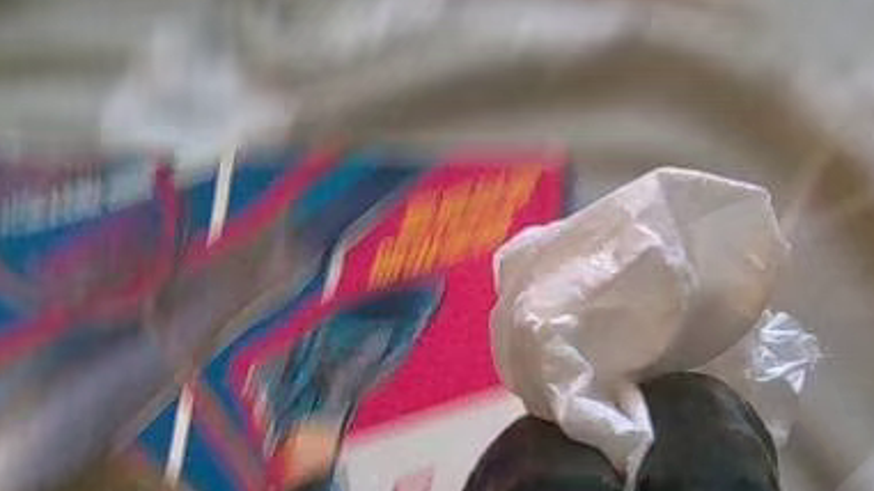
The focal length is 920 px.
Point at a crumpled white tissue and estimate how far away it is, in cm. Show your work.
Position in the image: (634, 290)
Edges: (499, 369), (774, 288)
Size in the image = √((774 − 499)² + (369 − 288)²) = 287 px
Actual size ≈ 3.0 cm
Depth = focal length × actual size / size in the image = 920 × 3.0 / 287 = 9.6 cm
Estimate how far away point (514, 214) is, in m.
0.191
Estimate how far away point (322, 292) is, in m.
0.185
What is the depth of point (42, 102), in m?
0.216
